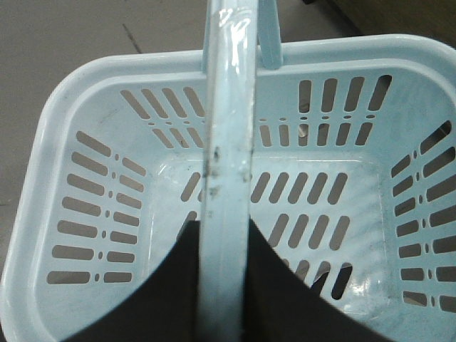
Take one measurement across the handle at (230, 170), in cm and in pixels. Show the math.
Actual size ≈ 1.3 cm
Edge pixels: (203, 170), (250, 171)
Size in the image = √((250 - 203)² + (171 - 170)²) = 47 px
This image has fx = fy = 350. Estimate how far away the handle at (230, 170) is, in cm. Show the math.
Distance from the camera = focal length × actual size / size in the image = 350 × 1.3 / 47 = 9.7 cm
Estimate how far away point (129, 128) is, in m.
0.30
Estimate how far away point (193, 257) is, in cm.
9.0
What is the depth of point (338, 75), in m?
0.23
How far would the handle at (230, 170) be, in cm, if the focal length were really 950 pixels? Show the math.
Distance from the camera = focal length × actual size / size in the image = 950 × 1.3 / 47 = 26.3 cm
